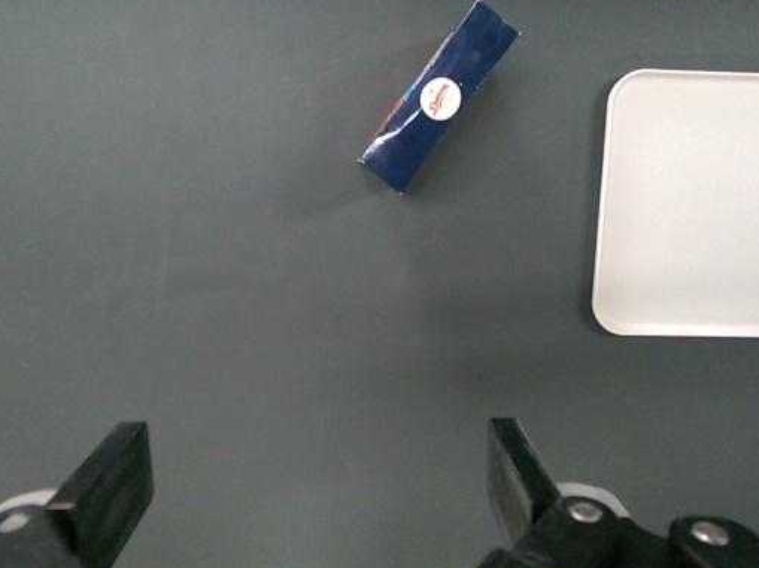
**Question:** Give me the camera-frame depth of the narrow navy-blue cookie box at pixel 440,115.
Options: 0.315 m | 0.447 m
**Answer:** 0.447 m

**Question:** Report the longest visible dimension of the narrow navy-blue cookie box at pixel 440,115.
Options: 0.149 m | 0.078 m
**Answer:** 0.149 m

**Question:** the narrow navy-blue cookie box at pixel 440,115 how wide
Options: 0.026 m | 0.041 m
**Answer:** 0.041 m

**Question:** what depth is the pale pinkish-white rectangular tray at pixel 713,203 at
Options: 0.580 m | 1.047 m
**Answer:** 0.580 m

